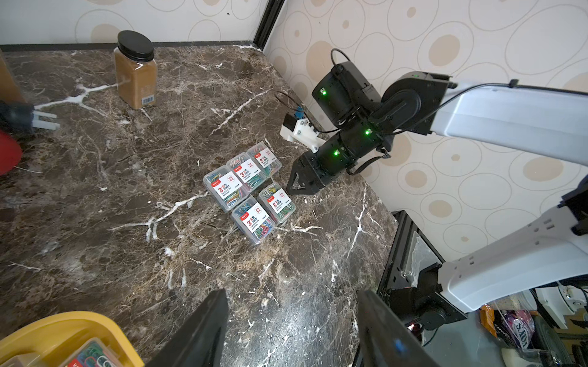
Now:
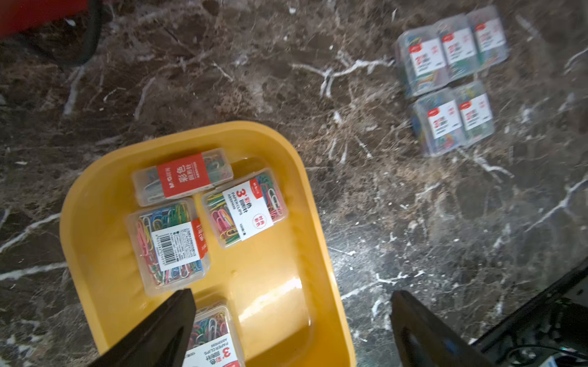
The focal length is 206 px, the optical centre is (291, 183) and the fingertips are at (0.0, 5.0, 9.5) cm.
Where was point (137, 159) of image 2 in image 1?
out of view
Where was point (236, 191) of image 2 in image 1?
out of view
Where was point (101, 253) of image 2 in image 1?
out of view
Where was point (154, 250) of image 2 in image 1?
out of view
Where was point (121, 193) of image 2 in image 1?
out of view
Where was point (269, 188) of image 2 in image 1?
[98, 357]
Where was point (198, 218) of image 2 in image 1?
out of view
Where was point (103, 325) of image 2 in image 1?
out of view
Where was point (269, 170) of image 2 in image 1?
[94, 339]
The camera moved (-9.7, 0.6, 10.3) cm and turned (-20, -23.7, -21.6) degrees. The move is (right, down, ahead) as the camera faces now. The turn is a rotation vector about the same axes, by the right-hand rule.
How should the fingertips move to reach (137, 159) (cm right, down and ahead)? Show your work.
Same point in image 1: out of view, so can't triangulate
Estimated depth: about 14.4 cm
Right of the camera = (x - centre x) * depth / focal length = (137 - 291) * 14.4 / 206 = -10.8 cm
Down from the camera = (y - centre y) * depth / focal length = (159 - 183) * 14.4 / 206 = -1.7 cm
From the fingertips = (right, down, depth) - fingertips = (-10.8, -1.7, 14.4) - (0.0, 5.0, 9.5) = (-10.8, -6.7, 4.9) cm
Between the fingers? no
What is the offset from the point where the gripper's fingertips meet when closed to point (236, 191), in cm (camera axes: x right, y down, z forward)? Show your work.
Same point in image 1: out of view, so can't triangulate
Estimated depth: about 18.8 cm
Right of the camera = (x - centre x) * depth / focal length = (236 - 291) * 18.8 / 206 = -5.0 cm
Down from the camera = (y - centre y) * depth / focal length = (191 - 183) * 18.8 / 206 = 0.7 cm
From the fingertips = (right, down, depth) - fingertips = (-5.0, 0.7, 18.8) - (0.0, 5.0, 9.5) = (-5.0, -4.3, 9.3) cm
Between the fingers? no
